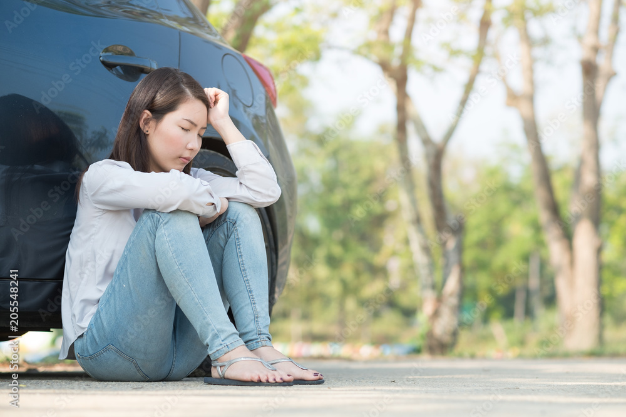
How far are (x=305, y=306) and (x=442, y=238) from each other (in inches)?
842

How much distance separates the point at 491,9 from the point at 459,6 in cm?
50

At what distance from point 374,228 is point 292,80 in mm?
19278

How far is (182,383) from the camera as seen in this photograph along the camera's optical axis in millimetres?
2148

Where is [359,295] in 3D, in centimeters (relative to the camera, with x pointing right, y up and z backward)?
(221, -412, -2875)

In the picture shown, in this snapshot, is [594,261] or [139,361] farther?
[594,261]

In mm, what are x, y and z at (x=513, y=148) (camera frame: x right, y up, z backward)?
(9532, 2864, -28953)

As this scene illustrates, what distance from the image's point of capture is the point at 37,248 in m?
2.17

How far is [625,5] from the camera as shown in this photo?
9875 mm

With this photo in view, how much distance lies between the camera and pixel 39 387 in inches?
75.4

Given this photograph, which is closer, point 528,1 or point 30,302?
point 30,302

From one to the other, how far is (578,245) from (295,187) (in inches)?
297

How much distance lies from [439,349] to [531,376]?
23.0ft

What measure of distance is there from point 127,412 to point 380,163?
26.9 metres

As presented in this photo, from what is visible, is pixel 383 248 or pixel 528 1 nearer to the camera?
pixel 528 1

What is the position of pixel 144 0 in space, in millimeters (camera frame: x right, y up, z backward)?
(-714, 879, -2570)

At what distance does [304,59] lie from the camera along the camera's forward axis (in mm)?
10125

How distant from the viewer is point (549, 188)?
32.8ft

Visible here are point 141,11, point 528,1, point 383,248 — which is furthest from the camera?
point 383,248

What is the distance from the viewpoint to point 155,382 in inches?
85.1

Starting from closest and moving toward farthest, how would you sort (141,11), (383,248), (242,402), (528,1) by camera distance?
1. (242,402)
2. (141,11)
3. (528,1)
4. (383,248)

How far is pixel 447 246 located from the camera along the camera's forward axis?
32.2 ft

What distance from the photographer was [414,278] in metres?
29.5
